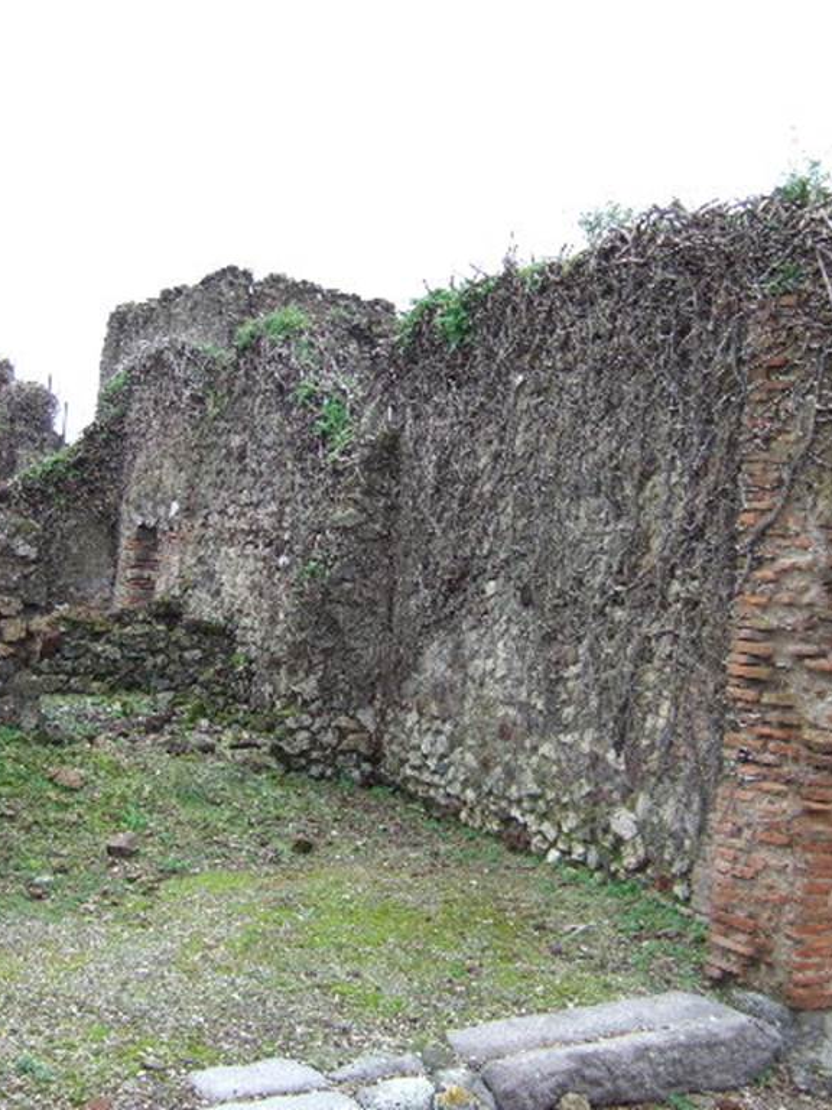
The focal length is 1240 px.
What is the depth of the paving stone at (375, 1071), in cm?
462.1
